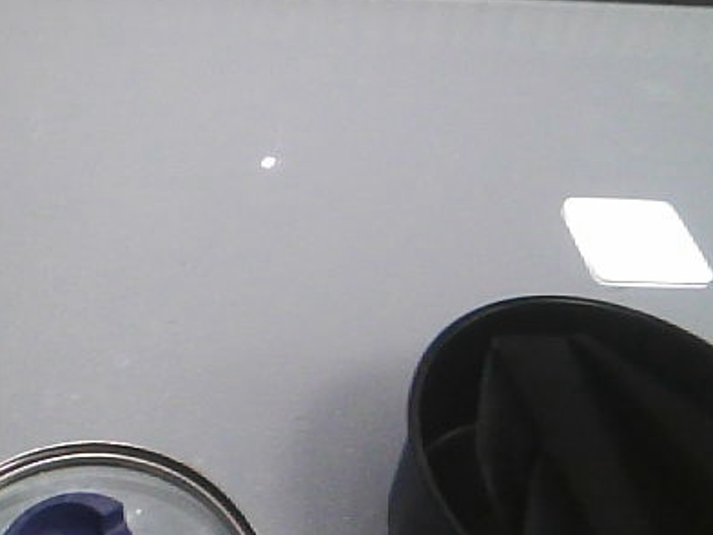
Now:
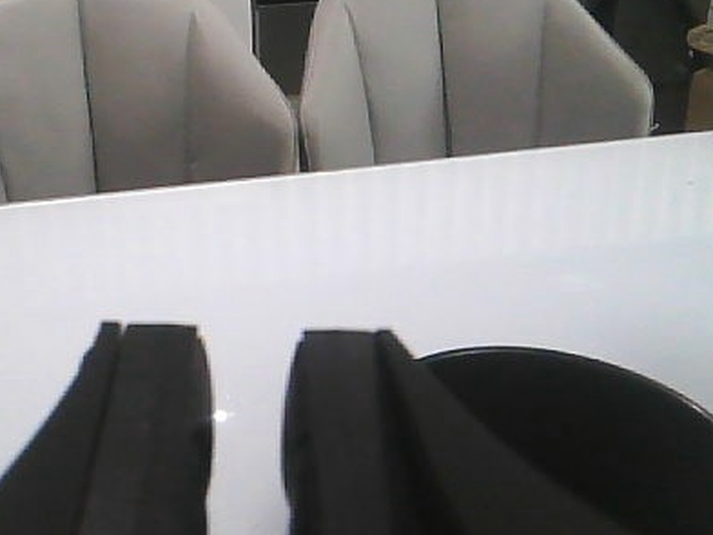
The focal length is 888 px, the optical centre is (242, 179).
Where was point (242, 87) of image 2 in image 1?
out of view
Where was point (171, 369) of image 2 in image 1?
on the gripper
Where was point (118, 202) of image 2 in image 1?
out of view
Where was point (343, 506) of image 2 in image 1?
on the gripper
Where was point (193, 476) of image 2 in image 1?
on the gripper
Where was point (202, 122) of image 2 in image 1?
out of view
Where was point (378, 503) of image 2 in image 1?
on the gripper
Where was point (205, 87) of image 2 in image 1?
out of view
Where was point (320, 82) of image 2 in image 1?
out of view
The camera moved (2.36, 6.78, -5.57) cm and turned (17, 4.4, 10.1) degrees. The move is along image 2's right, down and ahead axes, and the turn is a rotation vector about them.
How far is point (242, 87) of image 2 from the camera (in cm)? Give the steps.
Same point in image 1: out of view, so can't triangulate
Depth by eye ≈ 115.2 cm
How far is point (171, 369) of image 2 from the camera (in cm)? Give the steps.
Same point in image 1: it moves with the camera, so can't triangulate
Depth by eye ≈ 10.3 cm
